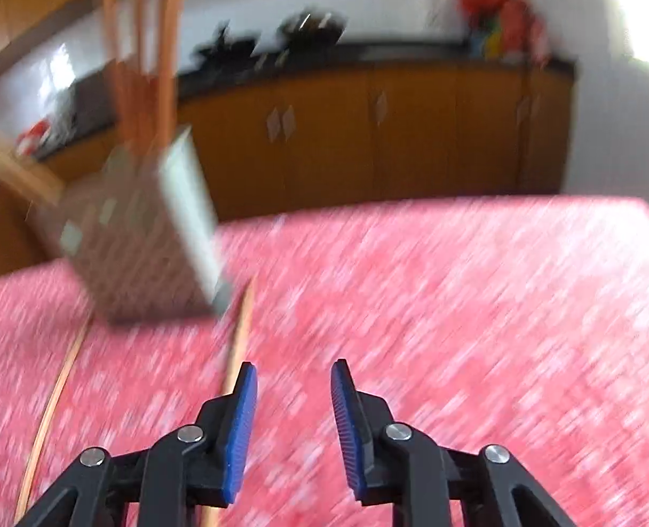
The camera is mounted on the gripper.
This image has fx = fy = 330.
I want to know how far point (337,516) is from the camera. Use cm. 13 cm.
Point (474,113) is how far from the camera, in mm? 1262 mm.
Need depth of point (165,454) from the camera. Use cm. 6 cm.
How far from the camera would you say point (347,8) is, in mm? 1381 mm.
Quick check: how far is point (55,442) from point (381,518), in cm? 24 cm.
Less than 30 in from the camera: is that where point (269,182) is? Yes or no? No.
